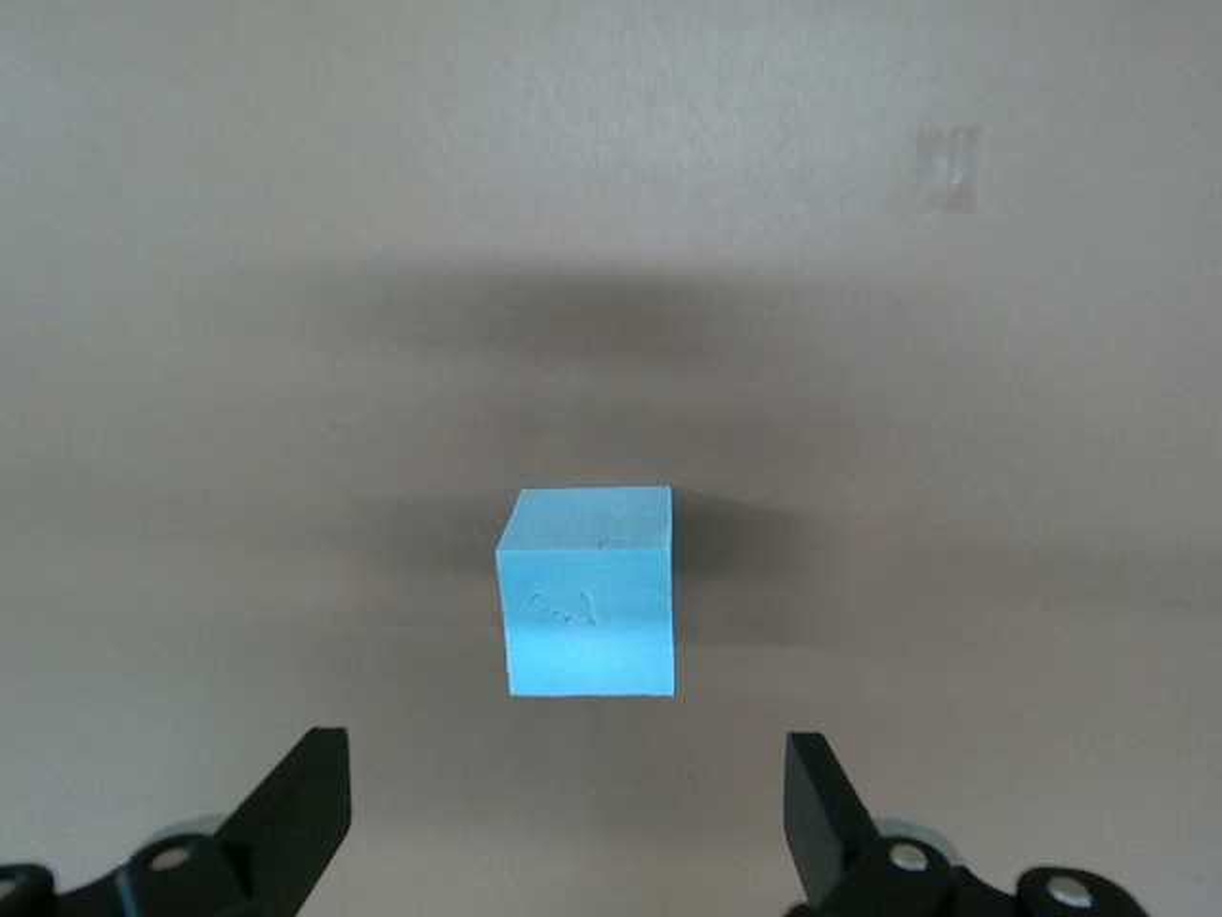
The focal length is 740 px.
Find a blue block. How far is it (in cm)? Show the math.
Location: (592, 593)
Edge pixels: (501, 593), (673, 591)
Apparent size = sqrt((673 - 501)**2 + (593 - 591)**2) = 172 px
True size ~ 5.7 cm
Distance = focal length * true size / apparent size = 740 * 5.7 / 172 = 24.5 cm
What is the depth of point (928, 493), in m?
0.297
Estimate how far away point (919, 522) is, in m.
0.302
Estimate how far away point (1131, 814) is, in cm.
34.7
